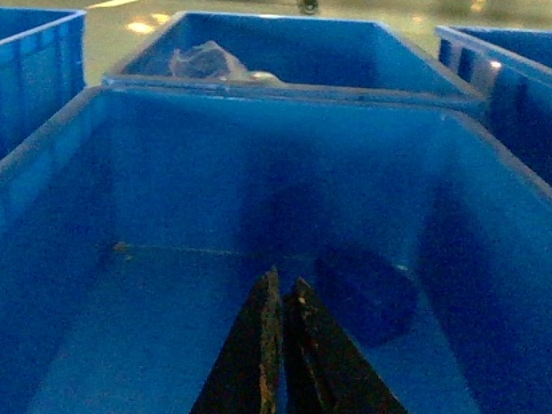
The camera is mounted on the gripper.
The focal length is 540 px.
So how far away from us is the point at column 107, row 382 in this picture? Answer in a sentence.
Judging by eye, the point at column 107, row 382 is 14.7 inches from the camera.
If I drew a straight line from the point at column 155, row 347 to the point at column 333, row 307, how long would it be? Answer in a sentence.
The straight-line distance between the point at column 155, row 347 and the point at column 333, row 307 is 5.7 inches.
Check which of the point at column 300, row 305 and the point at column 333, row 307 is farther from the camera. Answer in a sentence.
For the point at column 300, row 305 versus the point at column 333, row 307, the deeper object is the point at column 333, row 307.
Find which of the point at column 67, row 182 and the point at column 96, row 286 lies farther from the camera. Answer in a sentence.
Of the point at column 67, row 182 and the point at column 96, row 286, the more distant from the viewpoint is the point at column 96, row 286.
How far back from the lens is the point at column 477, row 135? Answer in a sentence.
Along the camera's viewing axis, the point at column 477, row 135 is 16.1 inches out.
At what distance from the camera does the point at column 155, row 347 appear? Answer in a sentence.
The photo places the point at column 155, row 347 at a depth of 16.1 inches.
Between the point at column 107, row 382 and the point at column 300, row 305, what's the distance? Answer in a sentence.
The segment joining the point at column 107, row 382 and the point at column 300, row 305 has a length of 12.8 inches.
